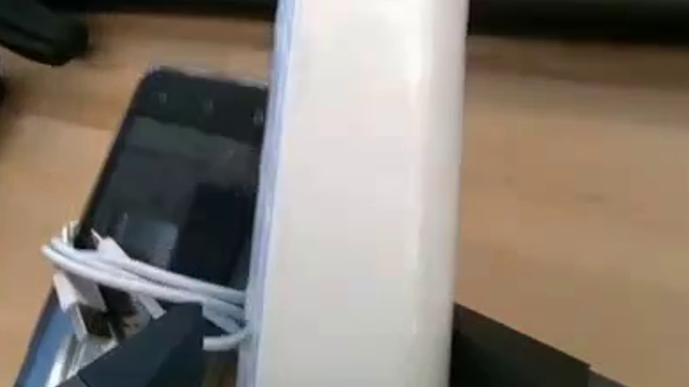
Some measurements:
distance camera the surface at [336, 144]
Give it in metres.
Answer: 0.094 m
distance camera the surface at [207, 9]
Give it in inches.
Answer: 8.5 in
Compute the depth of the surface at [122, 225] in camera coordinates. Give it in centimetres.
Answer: 17.7 cm
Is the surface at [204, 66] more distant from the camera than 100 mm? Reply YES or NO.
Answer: YES
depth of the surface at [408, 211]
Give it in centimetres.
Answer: 9.1 cm
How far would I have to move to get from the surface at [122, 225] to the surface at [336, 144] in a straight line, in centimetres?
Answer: 11.0 cm
